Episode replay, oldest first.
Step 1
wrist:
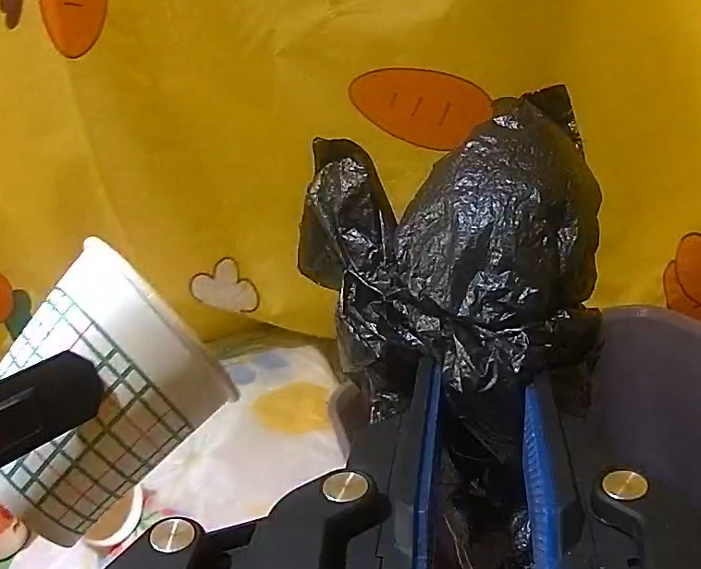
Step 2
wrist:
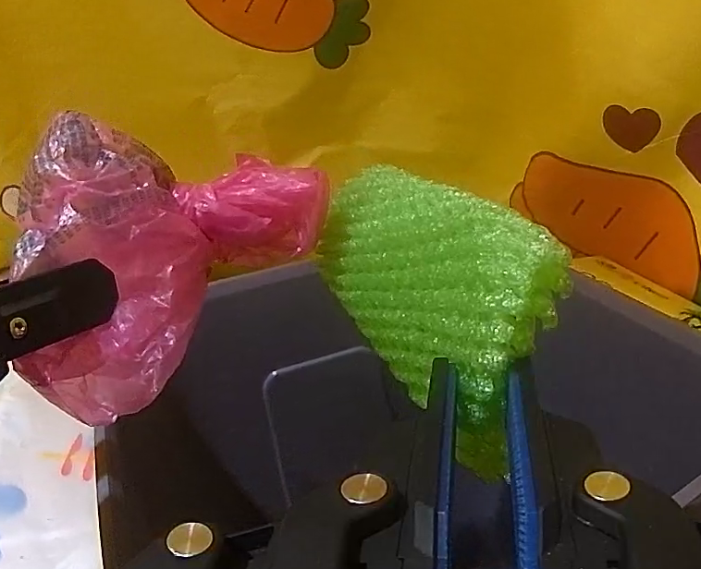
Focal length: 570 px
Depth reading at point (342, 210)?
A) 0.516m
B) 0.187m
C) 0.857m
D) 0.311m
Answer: B
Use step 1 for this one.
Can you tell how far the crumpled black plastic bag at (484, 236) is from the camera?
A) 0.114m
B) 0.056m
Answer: A
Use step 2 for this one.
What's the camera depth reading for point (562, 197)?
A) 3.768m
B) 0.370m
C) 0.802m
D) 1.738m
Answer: B
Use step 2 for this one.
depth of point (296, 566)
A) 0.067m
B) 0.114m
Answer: A
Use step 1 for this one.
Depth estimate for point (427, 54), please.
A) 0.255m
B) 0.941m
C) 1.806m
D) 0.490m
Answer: D
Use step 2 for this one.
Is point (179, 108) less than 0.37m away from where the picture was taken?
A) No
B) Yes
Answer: A
